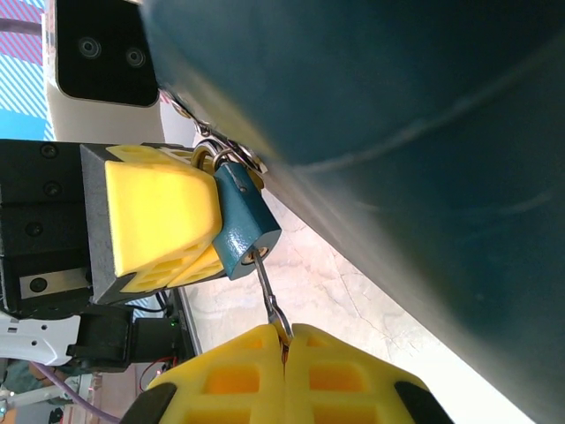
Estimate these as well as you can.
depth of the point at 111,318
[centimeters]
Approx. 44.9 centimeters

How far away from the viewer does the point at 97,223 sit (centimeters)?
Approx. 11.2 centimeters

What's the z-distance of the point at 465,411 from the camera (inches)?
Approx. 5.4 inches

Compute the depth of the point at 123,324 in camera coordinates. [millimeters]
Approx. 455 millimeters

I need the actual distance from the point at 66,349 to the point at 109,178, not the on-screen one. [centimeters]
Approx. 40.3 centimeters

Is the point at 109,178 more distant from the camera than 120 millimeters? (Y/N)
N

